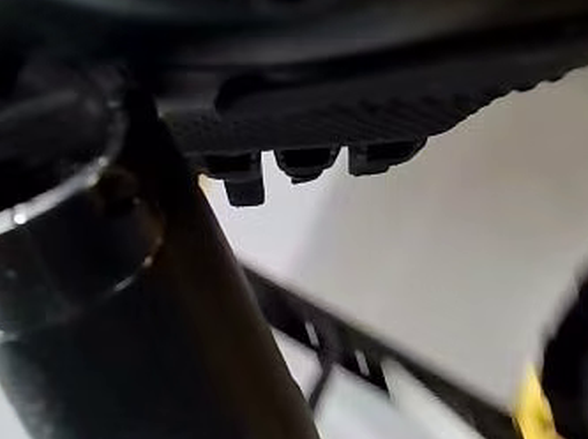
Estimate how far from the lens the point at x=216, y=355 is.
Approximately 0.06 metres
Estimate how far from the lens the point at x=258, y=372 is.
Approximately 0.06 metres
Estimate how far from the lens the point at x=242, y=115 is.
Approximately 0.06 metres
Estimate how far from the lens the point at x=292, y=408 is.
Approximately 0.06 metres
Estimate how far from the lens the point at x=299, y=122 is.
Approximately 0.07 metres
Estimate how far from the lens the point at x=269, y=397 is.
Approximately 0.06 metres
